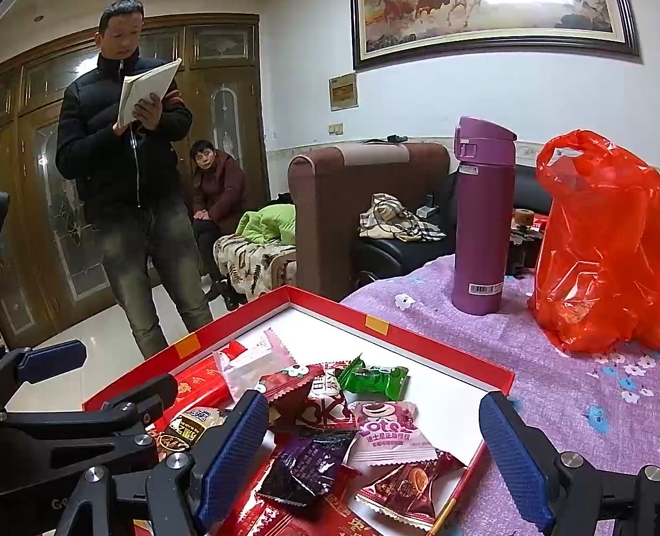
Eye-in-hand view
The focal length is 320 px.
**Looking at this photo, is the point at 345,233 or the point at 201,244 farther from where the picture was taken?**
point at 201,244

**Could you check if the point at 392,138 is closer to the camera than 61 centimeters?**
No

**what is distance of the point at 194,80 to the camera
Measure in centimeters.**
249

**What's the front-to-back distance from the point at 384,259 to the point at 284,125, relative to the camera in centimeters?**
164

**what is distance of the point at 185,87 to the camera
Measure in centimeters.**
246

